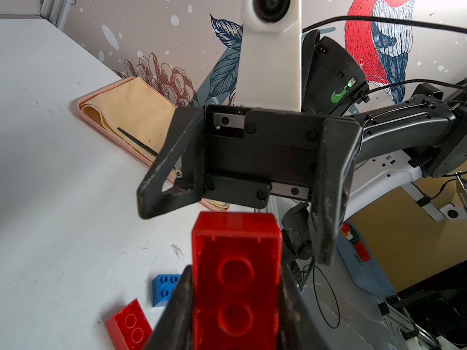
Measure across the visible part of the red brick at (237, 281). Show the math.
Real size ≈ 3.0 cm
Edges: (193, 281), (280, 281)
Size in the image = 280 − 193 = 87 px
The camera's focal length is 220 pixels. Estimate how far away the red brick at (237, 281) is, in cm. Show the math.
Depth = focal length × real size ÷ size in the image = 220 × 3.0 ÷ 87 = 7.6 cm
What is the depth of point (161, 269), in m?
0.341
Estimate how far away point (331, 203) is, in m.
0.088
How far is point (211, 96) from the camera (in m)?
0.700
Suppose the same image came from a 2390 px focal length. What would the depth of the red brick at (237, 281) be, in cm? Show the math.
Depth = focal length × real size ÷ size in the image = 2390 × 3.0 ÷ 87 = 82.4 cm
